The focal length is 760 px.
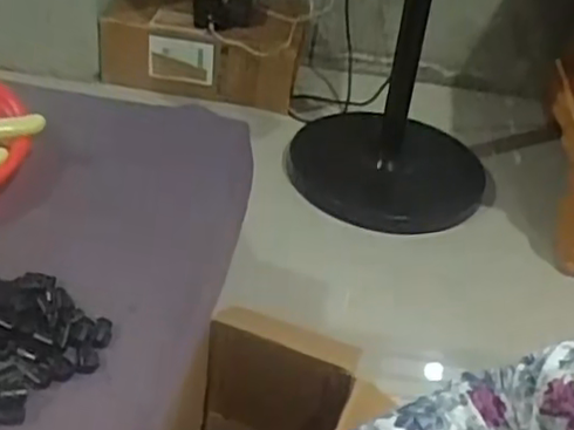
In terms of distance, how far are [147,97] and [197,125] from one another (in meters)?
1.460

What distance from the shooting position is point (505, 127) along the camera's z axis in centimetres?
245.7

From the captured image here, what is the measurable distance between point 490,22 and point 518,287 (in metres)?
0.969

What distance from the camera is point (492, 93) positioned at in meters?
2.433

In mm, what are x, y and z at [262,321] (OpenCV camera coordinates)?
(-32, 140, 984)

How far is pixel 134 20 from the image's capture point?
203.2 cm

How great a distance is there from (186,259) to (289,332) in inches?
8.83

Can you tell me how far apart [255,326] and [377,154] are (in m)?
0.921

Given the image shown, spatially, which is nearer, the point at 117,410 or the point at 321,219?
the point at 117,410

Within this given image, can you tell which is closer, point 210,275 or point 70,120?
point 70,120

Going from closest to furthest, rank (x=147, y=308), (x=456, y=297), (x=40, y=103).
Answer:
(x=40, y=103) → (x=147, y=308) → (x=456, y=297)

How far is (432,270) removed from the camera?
1607 millimetres

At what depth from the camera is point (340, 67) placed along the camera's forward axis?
2.472 metres

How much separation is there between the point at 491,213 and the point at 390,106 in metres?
0.337

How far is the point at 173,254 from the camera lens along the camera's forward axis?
839mm

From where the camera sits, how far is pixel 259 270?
1.387 metres

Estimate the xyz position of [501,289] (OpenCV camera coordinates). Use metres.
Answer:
(0.469, 0.164, 1.667)

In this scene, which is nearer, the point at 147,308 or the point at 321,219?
the point at 147,308

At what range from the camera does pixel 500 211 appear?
175.4 centimetres

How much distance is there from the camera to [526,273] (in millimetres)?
1682

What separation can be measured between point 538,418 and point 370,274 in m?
1.201

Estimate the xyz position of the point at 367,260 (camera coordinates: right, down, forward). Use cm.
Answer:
(16.5, 9.4, 156.1)

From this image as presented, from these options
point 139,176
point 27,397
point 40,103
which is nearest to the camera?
point 27,397
